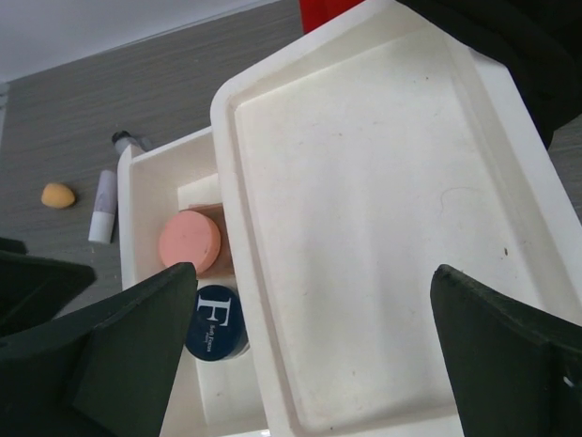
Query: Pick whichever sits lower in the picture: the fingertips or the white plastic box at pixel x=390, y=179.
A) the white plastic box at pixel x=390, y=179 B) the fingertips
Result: B
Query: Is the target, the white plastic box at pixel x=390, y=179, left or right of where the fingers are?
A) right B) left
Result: A
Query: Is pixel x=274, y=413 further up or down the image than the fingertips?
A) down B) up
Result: A
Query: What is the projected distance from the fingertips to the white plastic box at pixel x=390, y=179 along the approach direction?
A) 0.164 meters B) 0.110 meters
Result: B
